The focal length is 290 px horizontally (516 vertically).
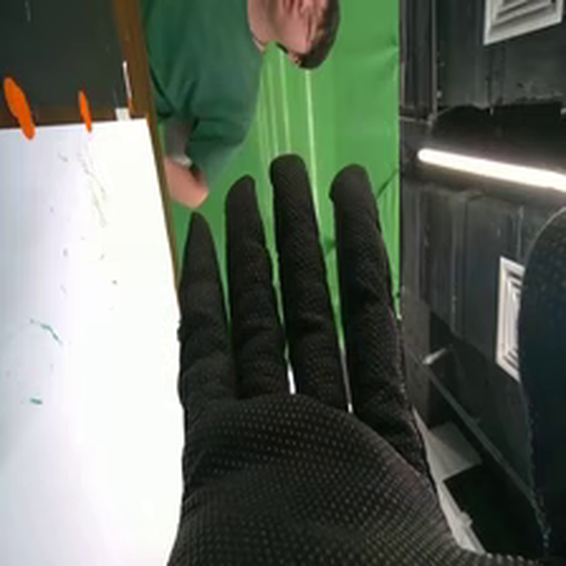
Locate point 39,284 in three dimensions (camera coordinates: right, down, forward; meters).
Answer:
(-0.152, 0.001, 0.174)

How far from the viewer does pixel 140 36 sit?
450mm

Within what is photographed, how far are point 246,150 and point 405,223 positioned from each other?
6.359 feet

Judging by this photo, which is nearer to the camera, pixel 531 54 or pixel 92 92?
pixel 92 92

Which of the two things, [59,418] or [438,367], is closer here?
[59,418]

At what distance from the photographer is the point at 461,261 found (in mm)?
2185

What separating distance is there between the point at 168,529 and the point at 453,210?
93.88 inches

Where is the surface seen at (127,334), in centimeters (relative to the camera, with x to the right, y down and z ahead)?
(-15.9, 3.0, 28.5)

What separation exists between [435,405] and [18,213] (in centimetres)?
353.2

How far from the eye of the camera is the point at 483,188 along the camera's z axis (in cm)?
199.8

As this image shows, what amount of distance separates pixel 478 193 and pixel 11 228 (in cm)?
243.6

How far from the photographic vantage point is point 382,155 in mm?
1445

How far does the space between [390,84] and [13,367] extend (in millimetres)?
1531

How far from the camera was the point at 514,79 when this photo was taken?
164.4cm

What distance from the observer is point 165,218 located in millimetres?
478

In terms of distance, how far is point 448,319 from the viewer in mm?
2395

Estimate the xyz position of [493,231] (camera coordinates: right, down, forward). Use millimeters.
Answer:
(1393, -188, 1894)

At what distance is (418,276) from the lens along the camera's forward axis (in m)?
2.69

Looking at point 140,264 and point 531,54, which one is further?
point 531,54

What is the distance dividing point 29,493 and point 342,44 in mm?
1446

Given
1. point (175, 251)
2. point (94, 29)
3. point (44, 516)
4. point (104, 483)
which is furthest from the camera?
point (175, 251)

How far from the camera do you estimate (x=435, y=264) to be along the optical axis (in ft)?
8.00

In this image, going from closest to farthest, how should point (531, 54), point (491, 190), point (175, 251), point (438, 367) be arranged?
point (175, 251) < point (531, 54) < point (491, 190) < point (438, 367)
